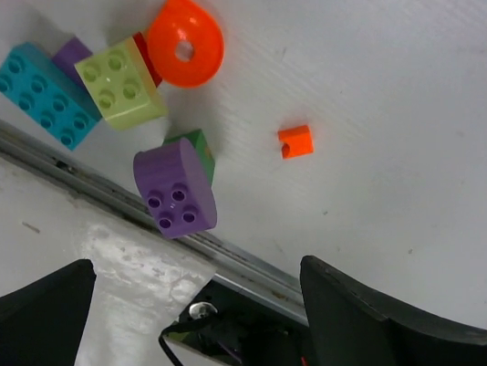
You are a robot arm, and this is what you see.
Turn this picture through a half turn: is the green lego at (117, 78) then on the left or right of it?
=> Right.
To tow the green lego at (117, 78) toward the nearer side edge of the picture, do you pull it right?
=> No.
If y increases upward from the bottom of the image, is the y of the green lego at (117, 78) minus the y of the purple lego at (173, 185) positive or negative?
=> Positive.
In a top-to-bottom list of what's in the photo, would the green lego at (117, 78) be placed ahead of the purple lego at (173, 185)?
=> Yes.
